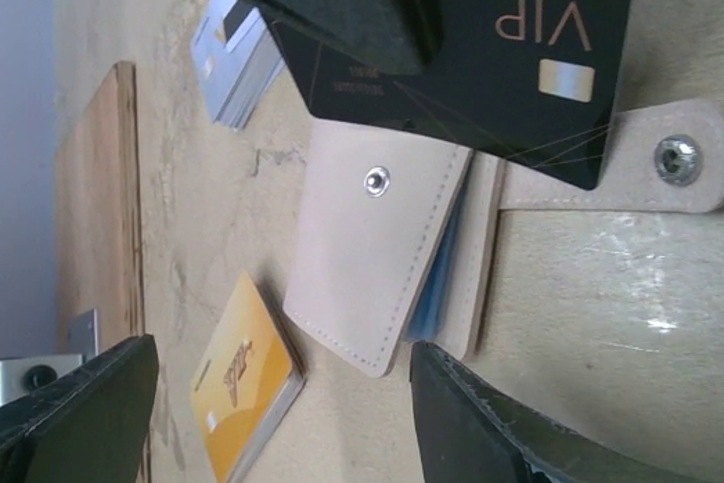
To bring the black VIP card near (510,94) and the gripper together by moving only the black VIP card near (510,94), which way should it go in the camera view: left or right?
left
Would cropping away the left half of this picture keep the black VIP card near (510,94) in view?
yes
